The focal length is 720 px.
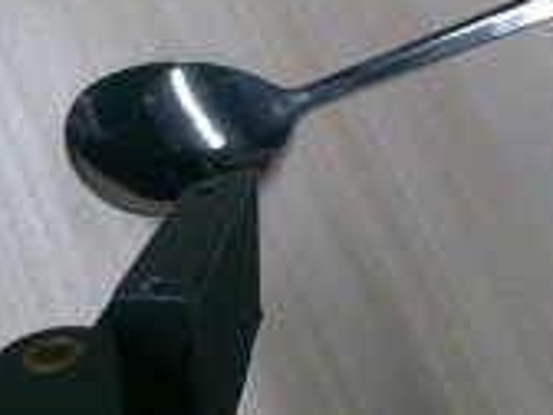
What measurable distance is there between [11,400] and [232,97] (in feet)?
0.351

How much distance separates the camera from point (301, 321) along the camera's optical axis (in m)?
0.165

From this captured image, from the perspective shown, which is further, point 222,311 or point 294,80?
point 294,80

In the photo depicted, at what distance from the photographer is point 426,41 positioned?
17.1cm

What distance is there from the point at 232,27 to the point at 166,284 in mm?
110

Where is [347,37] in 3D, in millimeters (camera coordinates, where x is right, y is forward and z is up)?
(18, 172, 42)

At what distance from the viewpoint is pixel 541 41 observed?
17.1 cm

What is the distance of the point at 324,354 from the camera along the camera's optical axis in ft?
0.538

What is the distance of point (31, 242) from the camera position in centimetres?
16.9

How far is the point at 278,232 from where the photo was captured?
16.8cm

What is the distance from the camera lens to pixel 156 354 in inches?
3.01

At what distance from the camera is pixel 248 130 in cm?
16.4

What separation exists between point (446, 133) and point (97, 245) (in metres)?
0.085

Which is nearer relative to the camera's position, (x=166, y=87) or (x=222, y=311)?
(x=222, y=311)

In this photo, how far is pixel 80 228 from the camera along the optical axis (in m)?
0.169

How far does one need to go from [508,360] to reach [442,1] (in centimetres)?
8.8

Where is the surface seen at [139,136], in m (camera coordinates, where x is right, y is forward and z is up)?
(-0.028, 0.153, 0.015)

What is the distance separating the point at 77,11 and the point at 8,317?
7.3 cm

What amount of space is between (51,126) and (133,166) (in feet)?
0.108

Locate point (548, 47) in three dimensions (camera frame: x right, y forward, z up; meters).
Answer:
(0.068, 0.171, 0.040)
